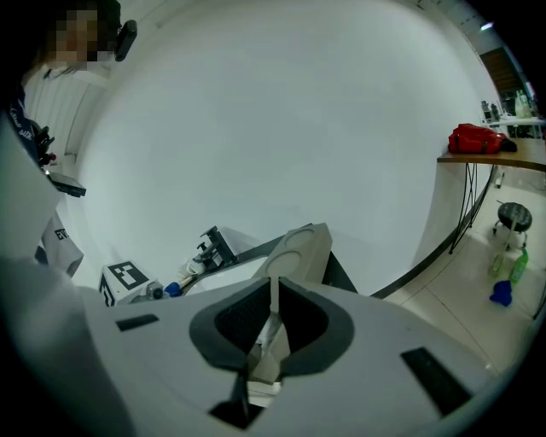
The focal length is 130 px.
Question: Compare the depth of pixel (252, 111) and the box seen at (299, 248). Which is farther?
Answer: pixel (252, 111)

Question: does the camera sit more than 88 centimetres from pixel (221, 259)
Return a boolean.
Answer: false

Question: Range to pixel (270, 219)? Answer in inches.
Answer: approximately 20.9 inches

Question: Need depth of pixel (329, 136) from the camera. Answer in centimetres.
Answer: approximately 43.1 centimetres

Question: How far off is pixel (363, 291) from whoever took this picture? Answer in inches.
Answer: approximately 24.1 inches

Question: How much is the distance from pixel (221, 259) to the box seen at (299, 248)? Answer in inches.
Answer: approximately 16.7 inches

